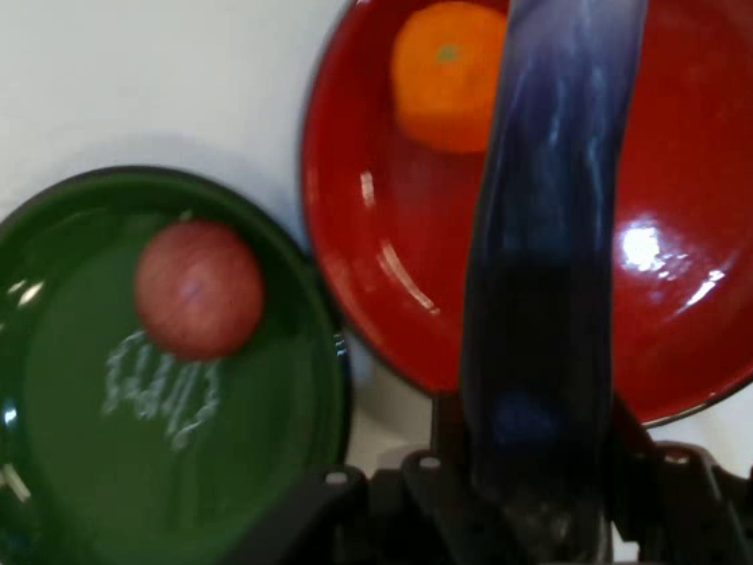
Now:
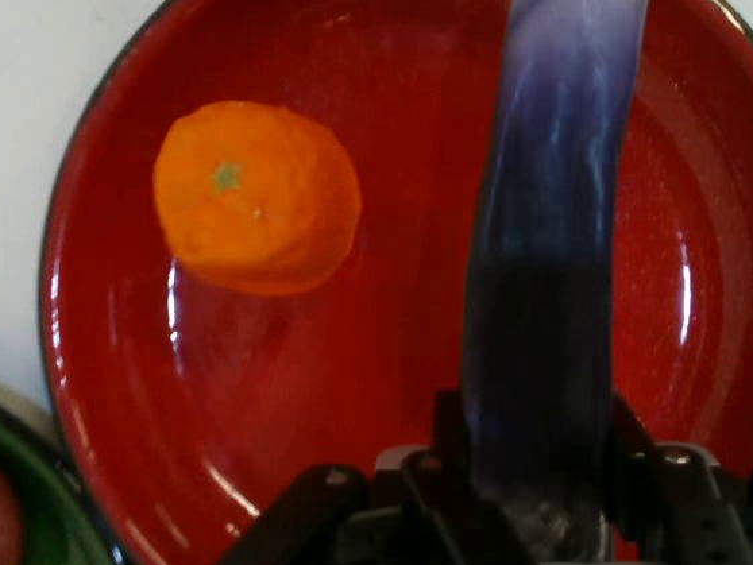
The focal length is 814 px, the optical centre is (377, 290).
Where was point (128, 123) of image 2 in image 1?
[377, 15]
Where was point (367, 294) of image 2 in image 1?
hidden
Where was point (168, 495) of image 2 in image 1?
[370, 284]
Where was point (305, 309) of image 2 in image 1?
[478, 167]
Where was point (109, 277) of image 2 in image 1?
[346, 126]
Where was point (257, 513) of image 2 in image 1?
[428, 309]
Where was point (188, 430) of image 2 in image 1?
[385, 245]
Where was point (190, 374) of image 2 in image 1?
[390, 206]
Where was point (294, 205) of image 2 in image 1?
[491, 77]
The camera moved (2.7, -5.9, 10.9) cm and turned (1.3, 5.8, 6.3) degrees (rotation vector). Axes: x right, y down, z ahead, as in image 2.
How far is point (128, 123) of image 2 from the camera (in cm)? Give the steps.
Match in image 1: (377, 15)
Lens distortion: small
Without the rotation = (377, 15) rotated by (-1.3, -5.8, -6.3) degrees = (266, 40)
Shift in x = 266 - 128 = 138 px
Pixels from centre = 266 - 377 = -111 px
Depth = (focal length * move right - pixels from centre * move ahead) / shift = (814 * 2.7 - (-111) * 10.9) / 138 = (2197.8 - (-1209.9)) / 138 = 3407.7 / 138 = 24.7 cm
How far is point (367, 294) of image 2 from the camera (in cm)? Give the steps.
Match in image 1: hidden, so can't triangulate
Depth by eye ≈ 28.2 cm
